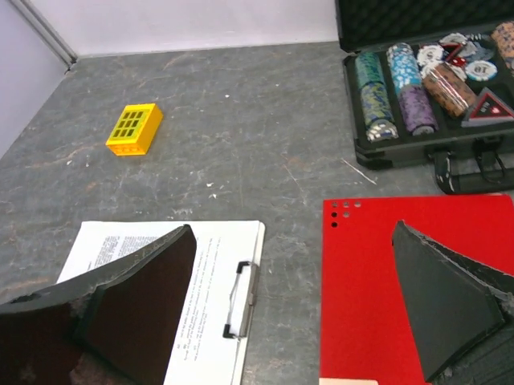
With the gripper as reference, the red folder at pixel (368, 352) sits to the right.
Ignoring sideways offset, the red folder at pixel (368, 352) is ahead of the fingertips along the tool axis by 16 mm.
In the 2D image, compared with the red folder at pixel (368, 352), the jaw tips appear higher.
